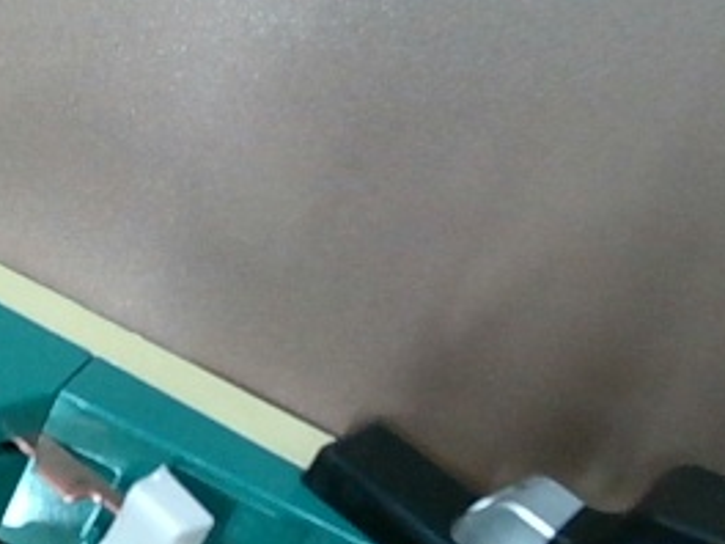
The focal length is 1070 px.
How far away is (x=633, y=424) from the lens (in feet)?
0.615

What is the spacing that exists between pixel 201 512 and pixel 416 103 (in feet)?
0.247

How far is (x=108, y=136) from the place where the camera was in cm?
18.5

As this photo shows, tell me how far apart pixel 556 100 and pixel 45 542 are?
4.32 inches

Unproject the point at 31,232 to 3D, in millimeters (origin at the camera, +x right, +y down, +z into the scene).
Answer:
(-61, -7, 190)

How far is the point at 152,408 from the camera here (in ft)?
0.563

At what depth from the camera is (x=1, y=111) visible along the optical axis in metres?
0.186

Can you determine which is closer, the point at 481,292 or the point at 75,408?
the point at 75,408

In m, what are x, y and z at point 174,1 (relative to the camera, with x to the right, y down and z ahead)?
(-0.032, -0.046, 0.179)

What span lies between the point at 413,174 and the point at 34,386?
2.82 inches

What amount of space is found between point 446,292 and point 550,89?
0.038 meters

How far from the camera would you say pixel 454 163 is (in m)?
0.181

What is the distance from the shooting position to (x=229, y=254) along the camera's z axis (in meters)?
0.188

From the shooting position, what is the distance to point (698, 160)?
178 mm

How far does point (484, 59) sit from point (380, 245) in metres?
0.035

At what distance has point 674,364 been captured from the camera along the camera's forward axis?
185 millimetres

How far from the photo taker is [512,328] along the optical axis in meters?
0.186

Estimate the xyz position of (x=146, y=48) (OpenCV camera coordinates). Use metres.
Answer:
(-0.037, -0.039, 0.181)
